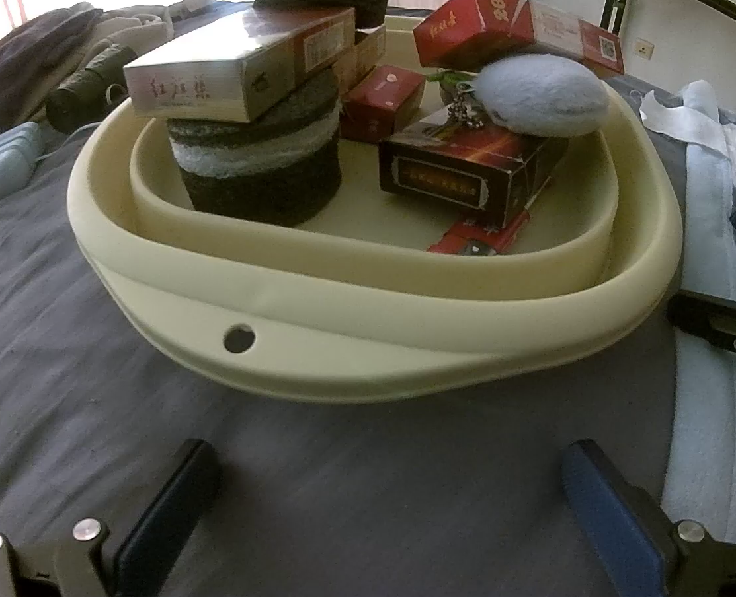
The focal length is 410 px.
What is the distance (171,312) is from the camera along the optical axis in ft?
0.250

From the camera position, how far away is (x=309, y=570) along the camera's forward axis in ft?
0.259

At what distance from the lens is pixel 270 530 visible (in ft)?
0.279

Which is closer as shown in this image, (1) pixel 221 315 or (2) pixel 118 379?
(1) pixel 221 315

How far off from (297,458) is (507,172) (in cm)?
9.9

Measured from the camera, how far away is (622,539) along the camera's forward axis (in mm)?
58

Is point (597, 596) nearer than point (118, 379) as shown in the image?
Yes

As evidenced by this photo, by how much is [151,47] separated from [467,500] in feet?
1.447

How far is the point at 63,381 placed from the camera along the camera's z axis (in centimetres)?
10.8

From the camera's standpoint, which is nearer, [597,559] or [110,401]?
[597,559]

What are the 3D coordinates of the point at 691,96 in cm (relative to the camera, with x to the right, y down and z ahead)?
(28.9, -19.1, 24.0)

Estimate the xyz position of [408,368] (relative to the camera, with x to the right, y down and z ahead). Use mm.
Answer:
(7, 12, 70)

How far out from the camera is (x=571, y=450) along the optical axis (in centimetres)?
8.8

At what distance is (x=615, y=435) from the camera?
0.317 feet

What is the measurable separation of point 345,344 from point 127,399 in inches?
3.22

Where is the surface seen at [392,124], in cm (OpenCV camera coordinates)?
(0.9, -7.1, 15.2)

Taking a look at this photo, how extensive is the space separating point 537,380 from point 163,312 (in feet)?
0.329

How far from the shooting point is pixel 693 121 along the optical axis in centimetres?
21.4

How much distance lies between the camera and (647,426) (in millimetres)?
97

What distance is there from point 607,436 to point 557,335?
0.175ft
